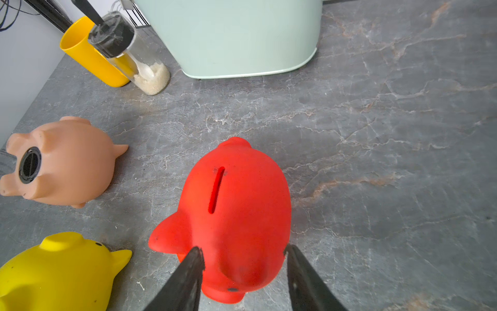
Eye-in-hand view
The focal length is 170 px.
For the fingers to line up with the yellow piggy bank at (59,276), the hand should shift eighteen centimetres left.
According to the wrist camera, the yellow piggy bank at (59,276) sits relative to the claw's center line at eight centimetres down.
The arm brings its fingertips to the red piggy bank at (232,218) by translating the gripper one centimetre left, zero centimetres up and two centimetres forward.
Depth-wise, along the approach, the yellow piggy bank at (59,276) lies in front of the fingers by four centimetres.
